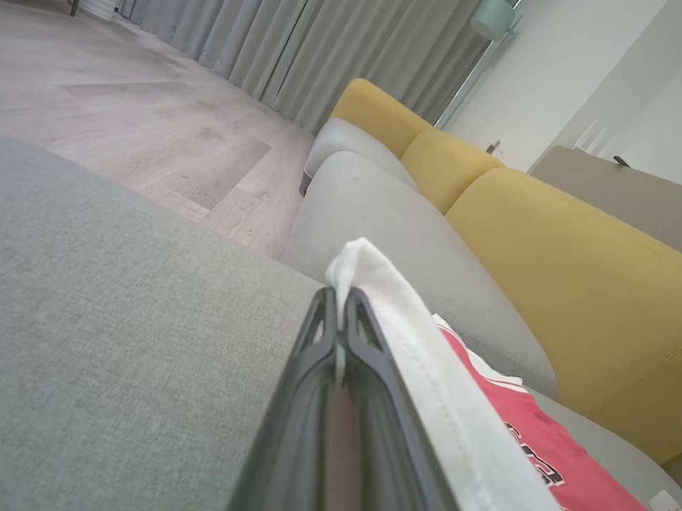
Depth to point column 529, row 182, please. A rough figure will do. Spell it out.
One hundred twenty-seven centimetres.
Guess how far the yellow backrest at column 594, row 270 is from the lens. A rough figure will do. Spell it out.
Eighty-one centimetres.
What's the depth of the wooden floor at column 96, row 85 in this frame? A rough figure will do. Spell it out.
One hundred forty-five centimetres.
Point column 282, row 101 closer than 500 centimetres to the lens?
Yep.
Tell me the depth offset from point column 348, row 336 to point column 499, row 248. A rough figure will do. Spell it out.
One hundred seven centimetres.
